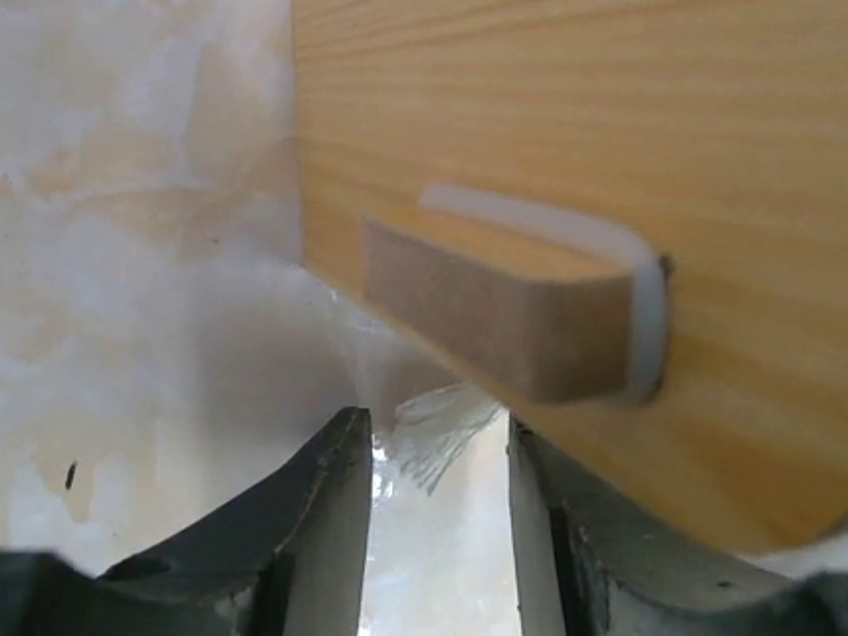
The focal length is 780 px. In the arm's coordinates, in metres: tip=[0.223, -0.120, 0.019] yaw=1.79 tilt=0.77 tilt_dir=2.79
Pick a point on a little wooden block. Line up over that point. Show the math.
Little wooden block: at (502, 310)
Going straight down, the gripper lands at: (417, 409)
Offset right in the image ≈ -0.035 m, after correcting for the viewing angle (in raw pixels, the point is right of the landing spot)
Offset up in the image ≈ 0.043 m
Image right, in the arm's axes = (cos(yaw), sin(yaw)) = (cos(1.79), sin(1.79)) = (-0.217, 0.976)
Image up, in the arm's axes = (-sin(yaw), cos(yaw)) = (-0.976, -0.217)
Move = offset right × image right + offset up × image up = -0.035 × (-0.217, 0.976) + 0.043 × (-0.976, -0.217) = (-0.034, -0.043) m
New position = tip + move = (0.223, -0.120) + (-0.034, -0.043) = (0.189, -0.163) m
Distance to move = √((-0.034)² + (-0.043)²) = 0.055 m
Lined up already (within 0.02 m)? 0.055 ≥ 0.02, so no
